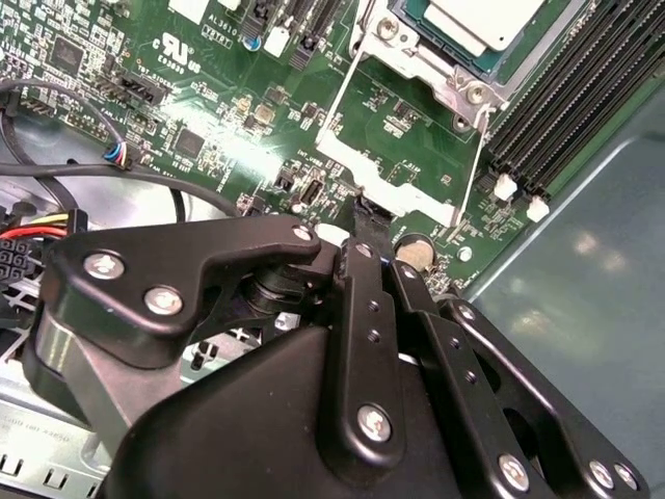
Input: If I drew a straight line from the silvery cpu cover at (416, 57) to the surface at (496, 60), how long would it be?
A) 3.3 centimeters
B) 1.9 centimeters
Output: A)
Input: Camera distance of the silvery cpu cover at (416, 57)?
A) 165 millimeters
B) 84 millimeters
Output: A)
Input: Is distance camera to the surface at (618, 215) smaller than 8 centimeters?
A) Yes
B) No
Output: B)
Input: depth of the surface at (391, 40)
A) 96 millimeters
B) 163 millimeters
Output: B)
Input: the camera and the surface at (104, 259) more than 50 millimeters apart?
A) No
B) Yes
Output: B)
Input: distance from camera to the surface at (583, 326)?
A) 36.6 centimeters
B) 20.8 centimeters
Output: B)
